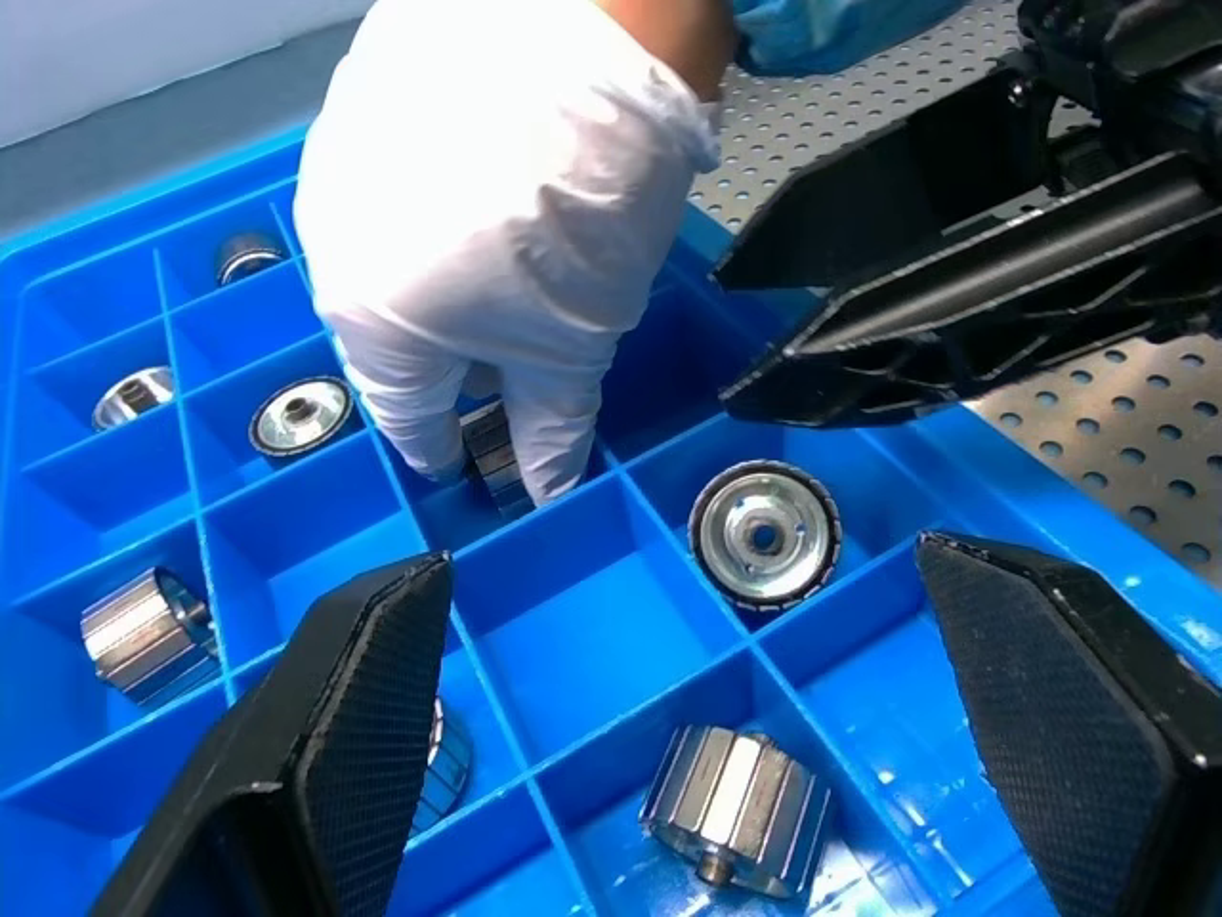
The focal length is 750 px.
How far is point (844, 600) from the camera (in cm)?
17.1
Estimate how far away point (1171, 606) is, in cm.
13.1
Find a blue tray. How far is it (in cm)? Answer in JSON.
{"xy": [592, 639], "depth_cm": 20.7}
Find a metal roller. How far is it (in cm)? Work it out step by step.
Pixel: (736, 807)
Opposite edges: (653, 782), (823, 838)
Size in pixels = √((823 − 653)² + (838 − 782)²) = 179 px
Physical size ≈ 3.7 cm
Distance from the camera = focal length × physical size / size in pixels = 750 × 3.7 / 179 = 15.5 cm
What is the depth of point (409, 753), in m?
0.086
